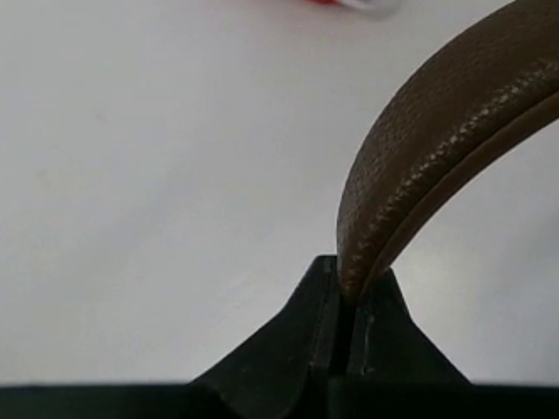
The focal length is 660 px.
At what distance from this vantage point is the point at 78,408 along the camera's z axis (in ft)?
0.118

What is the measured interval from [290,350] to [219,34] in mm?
436

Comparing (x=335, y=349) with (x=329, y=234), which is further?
(x=329, y=234)

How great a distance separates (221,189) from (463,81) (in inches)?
15.24

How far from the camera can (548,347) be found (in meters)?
0.404

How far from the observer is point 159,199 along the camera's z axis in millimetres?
499

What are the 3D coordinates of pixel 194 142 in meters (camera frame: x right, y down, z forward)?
(-0.060, -0.049, 0.497)

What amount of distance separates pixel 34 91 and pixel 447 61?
0.486 metres

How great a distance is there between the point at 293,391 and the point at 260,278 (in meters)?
0.390

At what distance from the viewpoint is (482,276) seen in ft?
1.385

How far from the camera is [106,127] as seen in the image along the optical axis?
520mm

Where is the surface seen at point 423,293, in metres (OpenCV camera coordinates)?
(0.096, 0.056, 0.432)

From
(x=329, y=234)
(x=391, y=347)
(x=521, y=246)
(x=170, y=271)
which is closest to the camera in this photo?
(x=391, y=347)

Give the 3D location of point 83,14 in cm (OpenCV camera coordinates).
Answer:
(-15.0, -15.2, 53.9)

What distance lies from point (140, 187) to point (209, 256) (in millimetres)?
75

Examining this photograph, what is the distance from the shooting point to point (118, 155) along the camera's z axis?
0.514m

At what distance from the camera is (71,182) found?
0.523m

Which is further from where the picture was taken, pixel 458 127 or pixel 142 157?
pixel 142 157

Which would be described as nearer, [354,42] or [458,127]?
[458,127]

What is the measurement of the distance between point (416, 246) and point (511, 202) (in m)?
0.069

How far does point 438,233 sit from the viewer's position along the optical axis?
0.434 meters

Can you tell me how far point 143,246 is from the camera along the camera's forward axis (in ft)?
1.635

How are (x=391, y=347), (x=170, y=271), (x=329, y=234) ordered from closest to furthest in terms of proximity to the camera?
1. (x=391, y=347)
2. (x=329, y=234)
3. (x=170, y=271)
